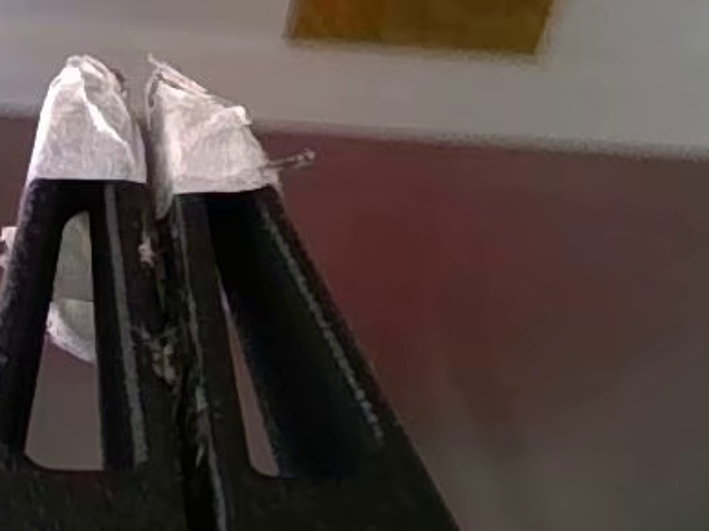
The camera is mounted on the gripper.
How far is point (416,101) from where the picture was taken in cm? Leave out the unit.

46.8

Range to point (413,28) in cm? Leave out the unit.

44.7

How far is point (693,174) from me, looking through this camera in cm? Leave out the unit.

51.8

